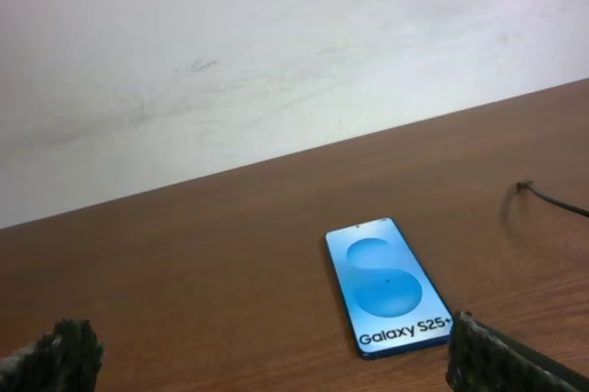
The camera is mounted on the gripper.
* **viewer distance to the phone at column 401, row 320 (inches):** 11.2
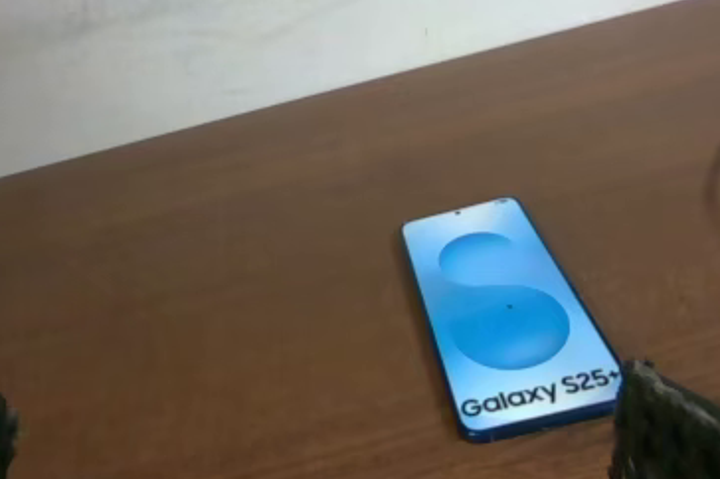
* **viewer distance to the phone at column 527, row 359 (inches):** 11.5
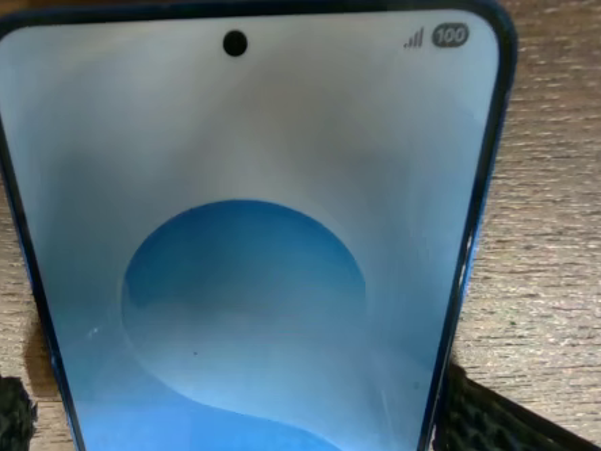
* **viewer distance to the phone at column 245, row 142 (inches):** 2.8
